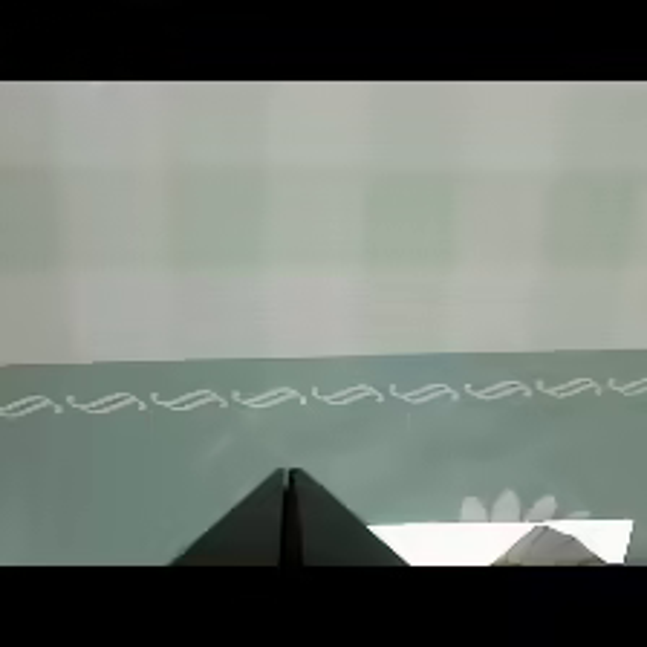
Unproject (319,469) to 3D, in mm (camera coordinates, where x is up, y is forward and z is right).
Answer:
(-52, 316, 18)

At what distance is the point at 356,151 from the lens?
27.5cm

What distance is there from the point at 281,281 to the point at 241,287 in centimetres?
1.8

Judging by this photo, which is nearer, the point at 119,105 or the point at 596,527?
the point at 119,105

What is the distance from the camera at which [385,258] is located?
290 millimetres

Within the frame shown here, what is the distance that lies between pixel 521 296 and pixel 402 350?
61 millimetres

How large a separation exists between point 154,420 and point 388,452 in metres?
0.11

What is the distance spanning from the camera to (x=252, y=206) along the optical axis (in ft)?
0.91

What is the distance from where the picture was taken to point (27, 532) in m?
0.31

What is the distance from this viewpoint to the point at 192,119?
0.861 feet

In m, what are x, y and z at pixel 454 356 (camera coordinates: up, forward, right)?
(0.002, 0.309, 0.081)

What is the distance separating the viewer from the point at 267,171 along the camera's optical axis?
27.2cm

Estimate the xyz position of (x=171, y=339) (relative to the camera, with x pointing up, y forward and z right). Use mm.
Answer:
(9, 289, -48)

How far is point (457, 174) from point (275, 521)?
19.0 centimetres

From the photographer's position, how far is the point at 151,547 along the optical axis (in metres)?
0.32

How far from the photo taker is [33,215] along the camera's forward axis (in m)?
0.27

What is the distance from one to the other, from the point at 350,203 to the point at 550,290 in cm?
10.4

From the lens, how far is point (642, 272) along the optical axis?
0.31 m

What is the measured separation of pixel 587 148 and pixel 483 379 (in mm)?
111
